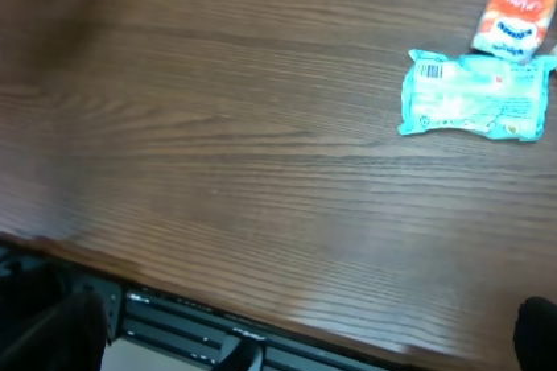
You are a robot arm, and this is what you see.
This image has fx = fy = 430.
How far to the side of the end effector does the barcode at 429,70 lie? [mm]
right by 101 millimetres
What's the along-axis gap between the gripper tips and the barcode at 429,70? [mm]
305 millimetres
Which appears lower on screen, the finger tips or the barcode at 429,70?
the finger tips
